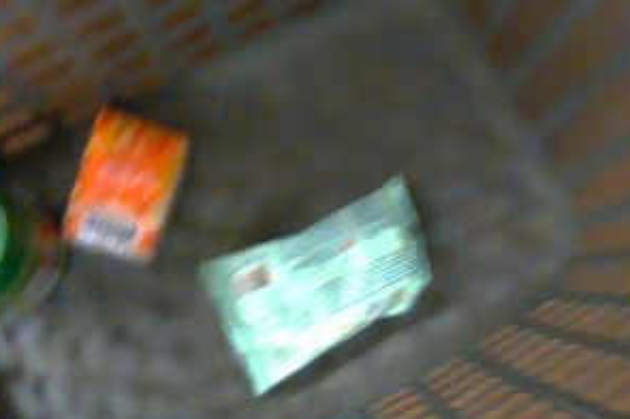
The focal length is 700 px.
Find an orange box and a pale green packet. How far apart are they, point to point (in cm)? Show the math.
Orange box: at (139, 148), depth ≈ 39.6 cm
Pale green packet: at (304, 287), depth ≈ 39.7 cm
Difference in the image plane ≈ 12.3 cm
Depth difference = 39.7 - 39.6 = 0.1 cm
Straight-line distance = √(difference in the image plane² + depth difference²) = √(12.3² + 0.1²) = 12.3 cm
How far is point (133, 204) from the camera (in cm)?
39.4
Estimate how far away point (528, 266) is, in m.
0.442
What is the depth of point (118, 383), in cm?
40.6
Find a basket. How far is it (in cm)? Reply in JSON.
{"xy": [618, 5], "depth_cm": 30.9}
